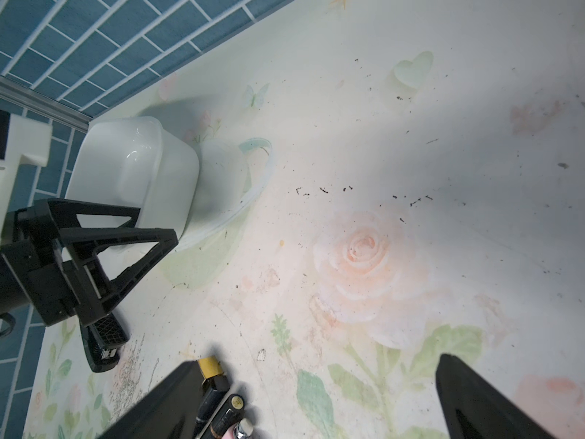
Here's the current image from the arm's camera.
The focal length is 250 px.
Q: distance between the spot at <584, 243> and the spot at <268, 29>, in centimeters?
approximately 40.4 cm
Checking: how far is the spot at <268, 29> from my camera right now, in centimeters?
approximately 35.9 cm
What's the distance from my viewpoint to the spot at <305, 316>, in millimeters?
approximately 230 mm
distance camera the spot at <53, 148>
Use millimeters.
approximately 635 mm
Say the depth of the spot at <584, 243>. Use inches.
approximately 5.4 in
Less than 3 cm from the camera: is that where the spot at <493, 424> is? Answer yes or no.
no
